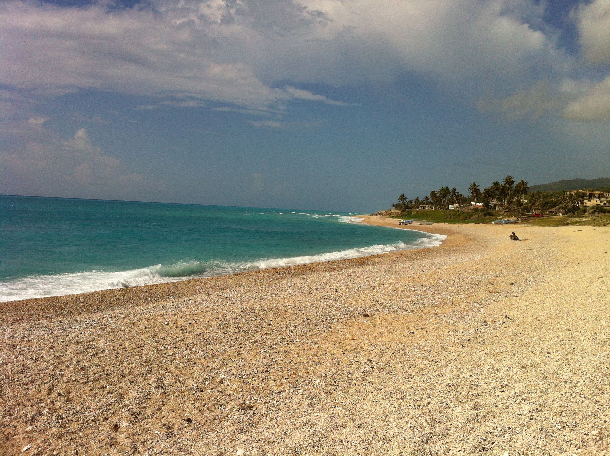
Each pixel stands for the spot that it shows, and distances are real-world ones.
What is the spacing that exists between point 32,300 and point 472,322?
17675 millimetres

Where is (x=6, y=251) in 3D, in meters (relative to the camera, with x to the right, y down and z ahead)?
(-23.60, 1.89, 25.89)

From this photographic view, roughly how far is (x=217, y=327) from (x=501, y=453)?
789cm

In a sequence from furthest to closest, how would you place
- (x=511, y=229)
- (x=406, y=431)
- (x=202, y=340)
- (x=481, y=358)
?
(x=511, y=229) > (x=202, y=340) > (x=481, y=358) > (x=406, y=431)

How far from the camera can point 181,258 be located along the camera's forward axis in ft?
86.8

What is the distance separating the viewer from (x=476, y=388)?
611 cm

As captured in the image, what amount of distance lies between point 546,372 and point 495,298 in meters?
6.42

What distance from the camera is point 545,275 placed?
625 inches

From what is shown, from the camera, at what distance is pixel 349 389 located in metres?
6.62

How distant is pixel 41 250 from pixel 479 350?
107ft

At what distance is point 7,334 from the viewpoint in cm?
1004

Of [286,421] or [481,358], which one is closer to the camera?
[286,421]

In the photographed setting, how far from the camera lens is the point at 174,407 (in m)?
6.38

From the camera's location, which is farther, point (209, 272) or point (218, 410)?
point (209, 272)

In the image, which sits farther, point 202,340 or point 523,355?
point 202,340

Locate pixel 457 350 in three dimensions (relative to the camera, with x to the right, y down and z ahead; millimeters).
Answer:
(3674, 2955, 7891)

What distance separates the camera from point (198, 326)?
1030cm

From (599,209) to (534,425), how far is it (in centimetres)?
9576

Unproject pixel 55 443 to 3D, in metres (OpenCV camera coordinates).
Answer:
(-4.19, 3.62, 5.50)

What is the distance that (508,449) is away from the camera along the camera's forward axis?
14.6 feet

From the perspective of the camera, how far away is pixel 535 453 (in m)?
4.29

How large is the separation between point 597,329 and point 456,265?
11.3 metres

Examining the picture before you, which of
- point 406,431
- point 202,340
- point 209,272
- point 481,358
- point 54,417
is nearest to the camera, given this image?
point 406,431
